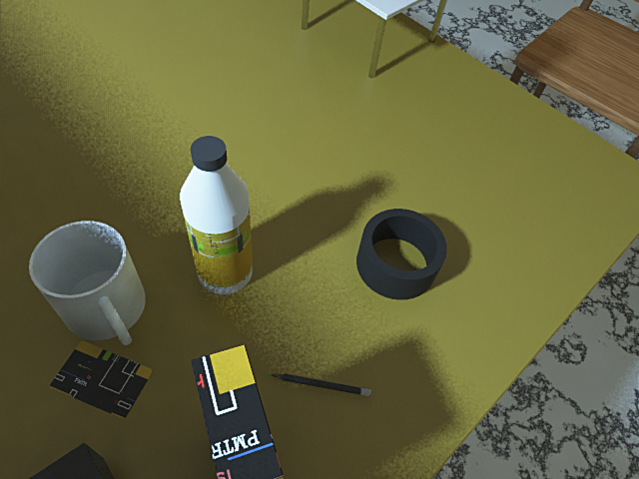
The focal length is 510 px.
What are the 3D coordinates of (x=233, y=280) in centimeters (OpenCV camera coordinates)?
(-9.5, 4.6, 56.6)

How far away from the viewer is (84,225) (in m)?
0.514

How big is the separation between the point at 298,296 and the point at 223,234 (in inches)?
5.59

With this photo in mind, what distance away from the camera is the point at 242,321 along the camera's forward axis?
0.569 meters

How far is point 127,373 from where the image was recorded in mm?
525

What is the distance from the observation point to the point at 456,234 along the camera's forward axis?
662 mm

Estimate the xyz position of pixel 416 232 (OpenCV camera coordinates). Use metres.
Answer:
(0.118, -0.009, 0.624)

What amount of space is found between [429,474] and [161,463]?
25.6 centimetres

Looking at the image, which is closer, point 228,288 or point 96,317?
point 96,317

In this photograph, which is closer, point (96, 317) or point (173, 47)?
point (96, 317)

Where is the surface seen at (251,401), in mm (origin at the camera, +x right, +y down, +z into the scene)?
(-45, 106, 335)

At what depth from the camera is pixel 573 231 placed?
680mm

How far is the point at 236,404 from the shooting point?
0.333 meters

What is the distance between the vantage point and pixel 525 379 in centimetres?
139.6

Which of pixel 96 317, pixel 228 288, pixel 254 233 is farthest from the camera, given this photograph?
pixel 254 233

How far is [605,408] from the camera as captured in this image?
4.490ft

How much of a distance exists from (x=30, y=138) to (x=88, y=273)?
0.249 meters

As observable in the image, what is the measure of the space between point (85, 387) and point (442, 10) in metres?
0.759

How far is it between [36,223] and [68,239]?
5.23 inches

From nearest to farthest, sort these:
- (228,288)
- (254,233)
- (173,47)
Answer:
(228,288) → (254,233) → (173,47)

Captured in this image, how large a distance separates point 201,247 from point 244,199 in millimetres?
73

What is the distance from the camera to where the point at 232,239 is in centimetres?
50.2
